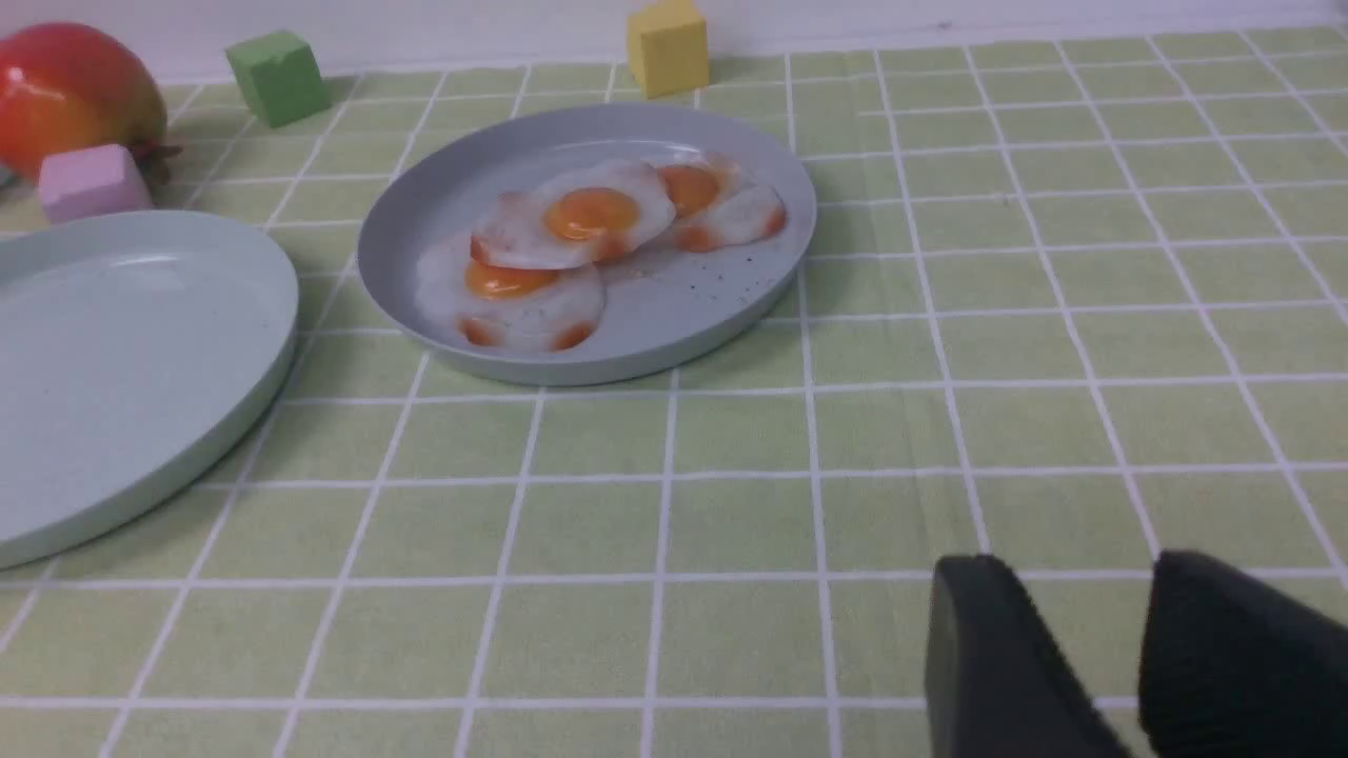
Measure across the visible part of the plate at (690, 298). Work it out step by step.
Real size: about 18.5 cm
Opposite edges: (359, 270), (815, 220)
Apparent size = sqrt((815 - 359)^2 + (270 - 220)^2) = 459 px
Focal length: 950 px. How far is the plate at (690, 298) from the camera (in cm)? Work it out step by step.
Depth = focal length * real size / apparent size = 950 * 18.5 / 459 = 38.3 cm
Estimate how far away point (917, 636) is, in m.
0.261
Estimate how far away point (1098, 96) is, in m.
0.471
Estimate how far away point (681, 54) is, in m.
0.495
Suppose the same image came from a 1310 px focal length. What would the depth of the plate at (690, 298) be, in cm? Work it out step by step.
Depth = focal length * real size / apparent size = 1310 * 18.5 / 459 = 52.8 cm
